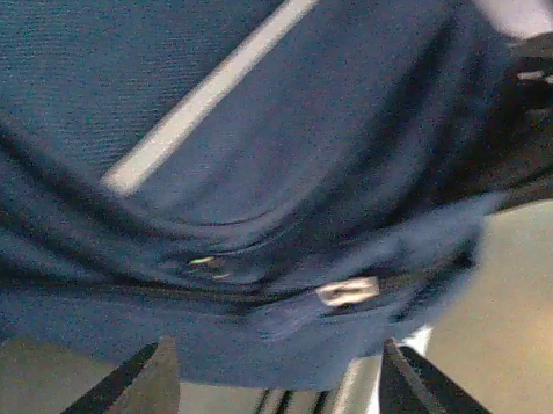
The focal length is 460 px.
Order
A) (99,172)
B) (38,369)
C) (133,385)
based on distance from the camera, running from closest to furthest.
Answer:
(133,385) < (99,172) < (38,369)

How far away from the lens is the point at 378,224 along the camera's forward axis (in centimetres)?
19.0

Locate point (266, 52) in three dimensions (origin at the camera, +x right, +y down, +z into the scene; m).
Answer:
(-0.004, -0.065, 0.192)

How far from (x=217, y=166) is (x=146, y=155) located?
0.026 m

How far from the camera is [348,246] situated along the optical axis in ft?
0.553

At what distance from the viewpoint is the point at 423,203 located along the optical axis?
0.198 meters

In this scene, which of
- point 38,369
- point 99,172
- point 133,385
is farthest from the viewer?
point 38,369

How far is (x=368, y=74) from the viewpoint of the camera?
20.3 cm

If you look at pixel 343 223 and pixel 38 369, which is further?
pixel 38 369

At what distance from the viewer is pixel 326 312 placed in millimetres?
163

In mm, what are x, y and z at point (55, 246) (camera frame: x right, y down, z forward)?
(-85, 15, 173)

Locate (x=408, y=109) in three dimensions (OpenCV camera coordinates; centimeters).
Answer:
(6.2, -4.5, 21.2)

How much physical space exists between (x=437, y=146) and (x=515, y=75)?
4.4 cm

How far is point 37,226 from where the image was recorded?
16.8 cm

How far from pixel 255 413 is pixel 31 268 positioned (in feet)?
0.634

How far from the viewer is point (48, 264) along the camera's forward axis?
17.8 cm

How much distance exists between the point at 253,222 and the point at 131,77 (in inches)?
2.81

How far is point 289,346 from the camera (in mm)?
179

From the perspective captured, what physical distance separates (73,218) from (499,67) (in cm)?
21.9

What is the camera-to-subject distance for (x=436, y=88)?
218 millimetres

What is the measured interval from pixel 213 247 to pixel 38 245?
6.9 centimetres

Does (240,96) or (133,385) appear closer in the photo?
(133,385)
